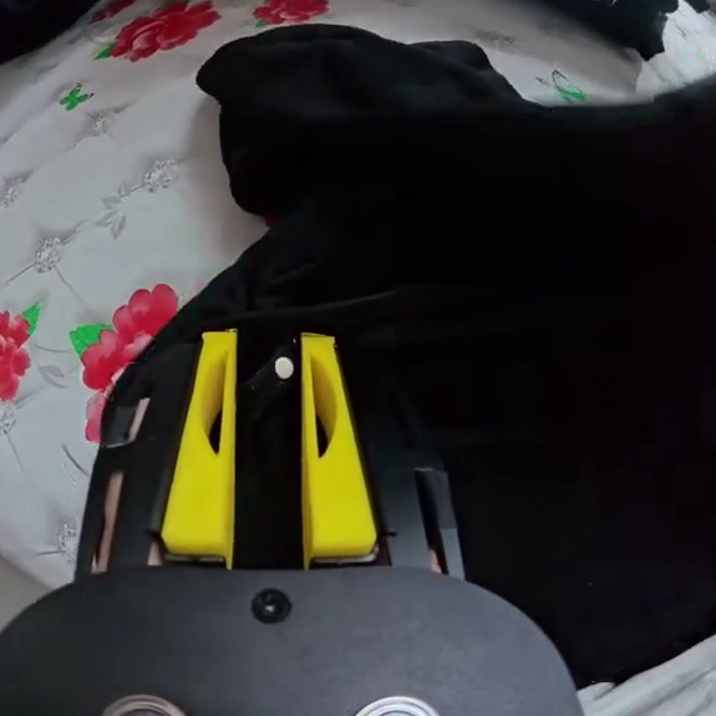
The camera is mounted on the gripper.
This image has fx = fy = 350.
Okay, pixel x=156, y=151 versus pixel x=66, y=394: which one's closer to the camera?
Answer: Of pixel x=156, y=151 and pixel x=66, y=394, nearest the camera position is pixel x=66, y=394.
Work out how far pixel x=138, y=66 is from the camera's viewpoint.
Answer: In camera coordinates, pixel x=138, y=66 has a depth of 11.3 inches.
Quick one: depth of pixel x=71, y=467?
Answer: The depth of pixel x=71, y=467 is 8.5 inches.
